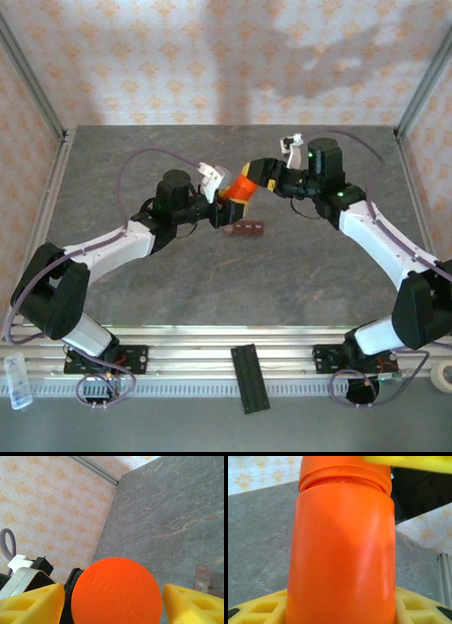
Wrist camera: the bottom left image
end effector lateral offset to the cap at (117, 593): 0.2 centimetres right
depth of the cap at (117, 593): 8.4 centimetres
